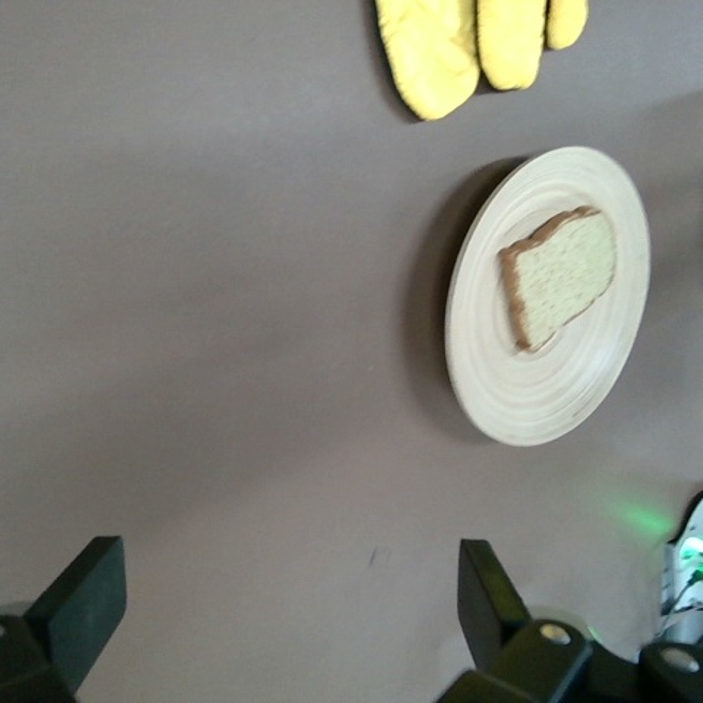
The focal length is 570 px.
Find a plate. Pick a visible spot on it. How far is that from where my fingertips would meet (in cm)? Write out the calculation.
Where the fingertips would meet: at (291, 572), depth ≈ 16.4 cm
Plate: at (525, 399), depth ≈ 59.8 cm
Forward = object depth − fingertip depth = 59.8 − 16.4 = 43.4 cm
Right of the fingertips ≈ 21.9 cm
Down from the fingertips ≈ -1.9 cm
Total distance = √(forward² + right² + down²) = √(43.4² + 21.9² + (-1.9)²) = 48.6 cm
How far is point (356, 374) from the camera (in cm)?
50.5
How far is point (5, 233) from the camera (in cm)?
33.7
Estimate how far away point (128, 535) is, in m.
0.424
